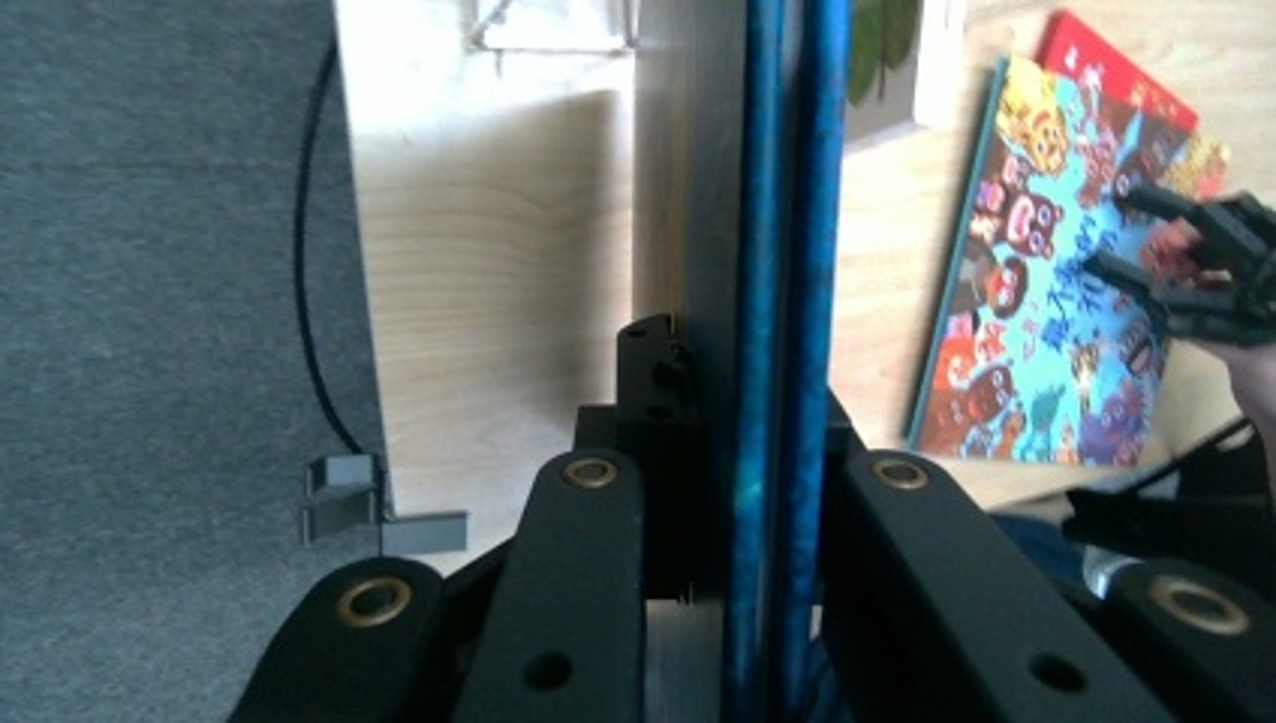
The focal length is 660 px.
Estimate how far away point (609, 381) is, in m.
0.374
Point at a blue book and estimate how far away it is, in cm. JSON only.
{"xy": [780, 302], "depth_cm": 6.6}
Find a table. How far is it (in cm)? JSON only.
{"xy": [498, 302], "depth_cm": 34.2}
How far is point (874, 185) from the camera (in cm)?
41.7
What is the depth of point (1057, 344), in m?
0.484
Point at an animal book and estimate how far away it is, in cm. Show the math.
Position in the image: (1036, 335)
Edge pixels: (1013, 458), (1114, 102)
Size in pixels = √((1114 − 1013)² + (458 − 102)²) = 370 px
Real size ≈ 26.3 cm
Depth = focal length × real size / size in pixels = 660 × 26.3 / 370 = 46.9 cm
